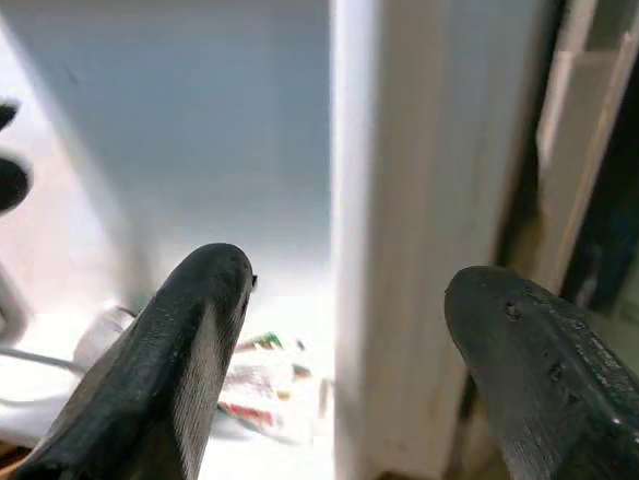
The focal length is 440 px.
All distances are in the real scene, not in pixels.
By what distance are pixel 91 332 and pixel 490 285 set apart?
0.275 meters

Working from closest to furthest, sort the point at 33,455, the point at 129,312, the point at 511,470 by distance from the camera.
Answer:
the point at 33,455
the point at 511,470
the point at 129,312

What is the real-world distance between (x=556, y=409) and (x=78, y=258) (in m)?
0.294

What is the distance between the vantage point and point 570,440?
0.204ft

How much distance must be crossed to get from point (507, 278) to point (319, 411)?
155 mm

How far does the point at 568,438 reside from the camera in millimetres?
63

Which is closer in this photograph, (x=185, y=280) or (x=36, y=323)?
(x=185, y=280)

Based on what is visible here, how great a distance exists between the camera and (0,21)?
23.1 cm

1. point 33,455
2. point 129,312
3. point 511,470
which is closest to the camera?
point 33,455

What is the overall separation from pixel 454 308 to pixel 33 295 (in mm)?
317

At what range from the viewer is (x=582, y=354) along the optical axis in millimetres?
64

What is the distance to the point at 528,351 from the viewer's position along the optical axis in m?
0.071

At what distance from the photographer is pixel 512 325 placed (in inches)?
2.95

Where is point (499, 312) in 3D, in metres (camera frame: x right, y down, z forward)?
(0.032, 0.013, 0.079)

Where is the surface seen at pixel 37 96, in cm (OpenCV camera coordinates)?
(-16.0, -8.1, 24.6)

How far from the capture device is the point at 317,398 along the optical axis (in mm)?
218

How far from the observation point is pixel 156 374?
0.192 feet

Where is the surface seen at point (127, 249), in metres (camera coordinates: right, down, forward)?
(-0.121, 0.006, 0.274)

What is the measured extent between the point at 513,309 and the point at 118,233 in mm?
252

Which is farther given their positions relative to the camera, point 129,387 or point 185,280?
point 185,280

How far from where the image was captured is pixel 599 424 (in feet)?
0.190

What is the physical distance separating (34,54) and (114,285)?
14.1cm

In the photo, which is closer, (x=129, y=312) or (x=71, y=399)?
(x=71, y=399)
